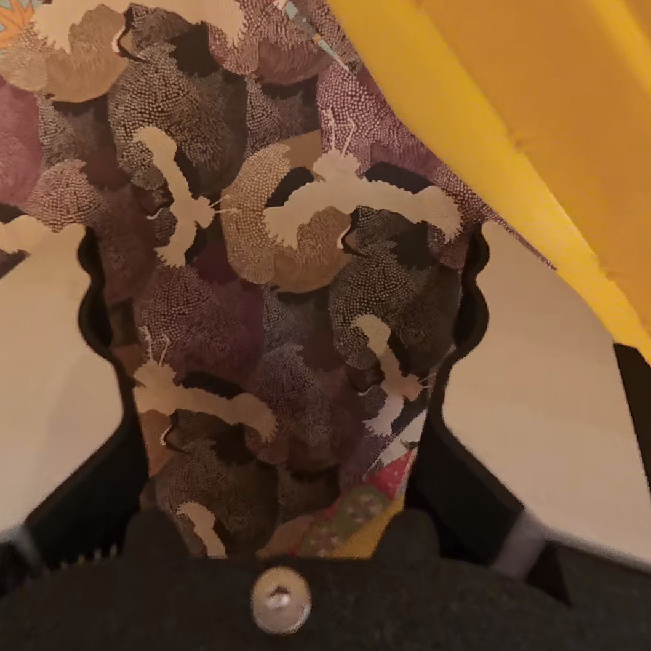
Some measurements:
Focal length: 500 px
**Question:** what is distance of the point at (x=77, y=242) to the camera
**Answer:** Estimated at 10.5 cm.

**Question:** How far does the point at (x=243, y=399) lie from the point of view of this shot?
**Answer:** The camera is 15.1 cm from the point at (x=243, y=399).

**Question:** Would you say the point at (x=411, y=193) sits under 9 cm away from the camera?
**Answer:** No.

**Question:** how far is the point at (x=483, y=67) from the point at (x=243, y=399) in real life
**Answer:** About 11.2 cm, straight-line.

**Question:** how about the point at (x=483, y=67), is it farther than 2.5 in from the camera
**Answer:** Yes.

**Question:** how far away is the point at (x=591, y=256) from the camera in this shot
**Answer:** About 14.9 cm.

